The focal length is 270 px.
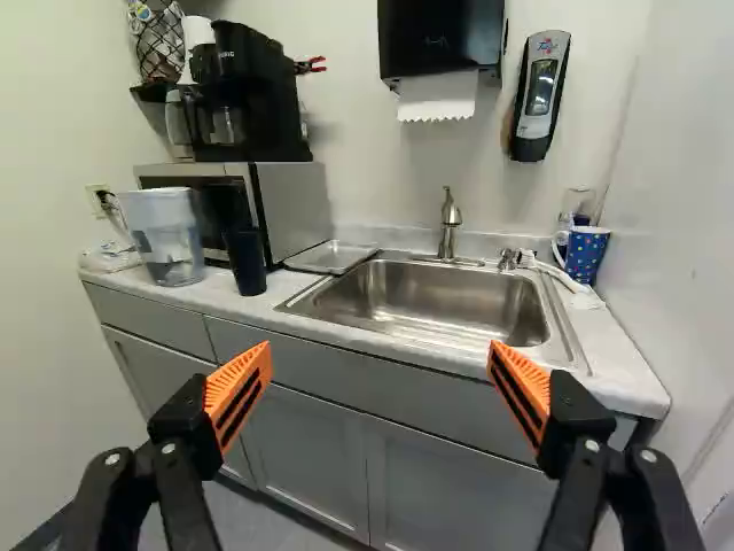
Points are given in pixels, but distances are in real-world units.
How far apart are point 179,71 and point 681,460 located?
5.410ft

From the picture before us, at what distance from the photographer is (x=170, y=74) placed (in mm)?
971

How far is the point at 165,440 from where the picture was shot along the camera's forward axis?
101 mm

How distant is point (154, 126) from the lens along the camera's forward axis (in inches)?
41.47

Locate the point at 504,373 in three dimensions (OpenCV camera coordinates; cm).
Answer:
(7.2, 4.9, 15.6)

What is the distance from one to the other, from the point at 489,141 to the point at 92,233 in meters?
1.39

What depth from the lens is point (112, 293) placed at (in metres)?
0.84

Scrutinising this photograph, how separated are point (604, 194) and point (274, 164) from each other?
94.3cm

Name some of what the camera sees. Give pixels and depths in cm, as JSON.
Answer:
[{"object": "blue patterned cup", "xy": [585, 256], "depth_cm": 70.1}, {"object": "tabletop", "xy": [224, 294], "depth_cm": 71.2}, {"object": "sink", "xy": [437, 297], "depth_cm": 92.5}, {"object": "shallow tray", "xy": [330, 256], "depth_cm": 100.2}, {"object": "microwave", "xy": [291, 207], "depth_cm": 88.0}]

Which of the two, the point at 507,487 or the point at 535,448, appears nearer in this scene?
the point at 535,448

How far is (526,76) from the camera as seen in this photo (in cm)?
69.3

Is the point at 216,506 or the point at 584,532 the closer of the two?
the point at 584,532

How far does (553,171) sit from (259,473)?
137.7cm

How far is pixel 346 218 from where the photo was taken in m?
1.13

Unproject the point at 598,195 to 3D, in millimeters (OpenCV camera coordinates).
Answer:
(627, -264, 764)

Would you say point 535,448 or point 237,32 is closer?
point 535,448

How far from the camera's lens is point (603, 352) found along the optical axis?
0.46m

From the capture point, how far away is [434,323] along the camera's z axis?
0.93 m
